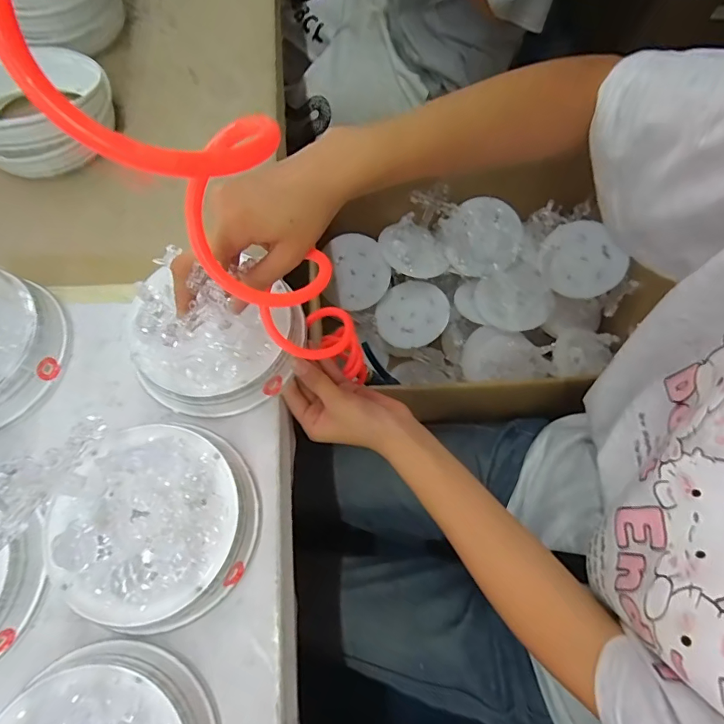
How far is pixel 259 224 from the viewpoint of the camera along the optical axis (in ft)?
0.953

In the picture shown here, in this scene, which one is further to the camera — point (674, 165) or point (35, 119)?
point (35, 119)

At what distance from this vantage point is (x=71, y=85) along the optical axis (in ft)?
1.707

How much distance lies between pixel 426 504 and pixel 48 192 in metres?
0.494

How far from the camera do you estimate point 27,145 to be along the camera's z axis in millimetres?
441

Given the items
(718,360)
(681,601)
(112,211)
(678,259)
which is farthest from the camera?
(112,211)

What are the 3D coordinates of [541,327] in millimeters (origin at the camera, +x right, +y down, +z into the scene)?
(307, -59, 802)

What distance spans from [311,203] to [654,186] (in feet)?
0.737

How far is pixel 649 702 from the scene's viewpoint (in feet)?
0.884

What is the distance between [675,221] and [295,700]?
0.426 meters

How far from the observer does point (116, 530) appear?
32.7 centimetres

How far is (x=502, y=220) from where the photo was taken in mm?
799

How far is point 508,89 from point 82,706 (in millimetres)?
495

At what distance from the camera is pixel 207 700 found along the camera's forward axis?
0.330 metres

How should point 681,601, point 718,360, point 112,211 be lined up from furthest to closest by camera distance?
1. point 112,211
2. point 718,360
3. point 681,601

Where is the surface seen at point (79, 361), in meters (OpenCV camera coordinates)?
(-0.252, -0.001, 0.418)

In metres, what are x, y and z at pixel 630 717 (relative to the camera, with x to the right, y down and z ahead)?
(0.158, 0.210, 0.277)

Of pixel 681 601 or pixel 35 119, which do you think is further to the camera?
pixel 35 119

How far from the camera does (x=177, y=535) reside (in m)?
0.331

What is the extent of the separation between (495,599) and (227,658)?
0.670ft

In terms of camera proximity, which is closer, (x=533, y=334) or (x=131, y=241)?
(x=131, y=241)

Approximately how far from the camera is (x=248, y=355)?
387mm

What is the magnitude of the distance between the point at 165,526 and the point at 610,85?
425 millimetres
